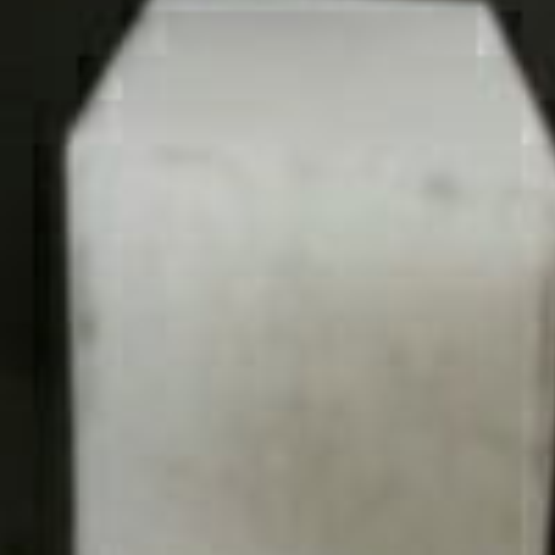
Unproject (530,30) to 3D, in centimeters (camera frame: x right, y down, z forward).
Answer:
(2.3, -1.3, 8.1)

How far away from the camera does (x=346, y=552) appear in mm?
59

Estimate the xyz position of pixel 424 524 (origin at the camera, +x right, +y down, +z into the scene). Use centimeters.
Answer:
(0.9, 0.9, 5.8)

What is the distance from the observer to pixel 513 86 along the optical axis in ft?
0.21

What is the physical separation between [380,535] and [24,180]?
0.04 m

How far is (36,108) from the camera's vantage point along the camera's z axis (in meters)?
0.09

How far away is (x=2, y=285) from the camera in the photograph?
89 millimetres

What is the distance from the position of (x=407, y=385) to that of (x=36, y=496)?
51mm

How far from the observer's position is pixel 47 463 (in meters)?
0.09

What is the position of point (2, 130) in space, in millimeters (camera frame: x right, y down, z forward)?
(-27, -8, 85)

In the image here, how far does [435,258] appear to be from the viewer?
54mm

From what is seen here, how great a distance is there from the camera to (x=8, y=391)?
3.59 inches

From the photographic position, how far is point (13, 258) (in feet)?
0.29

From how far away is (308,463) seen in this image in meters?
0.06

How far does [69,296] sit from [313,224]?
1.65 inches
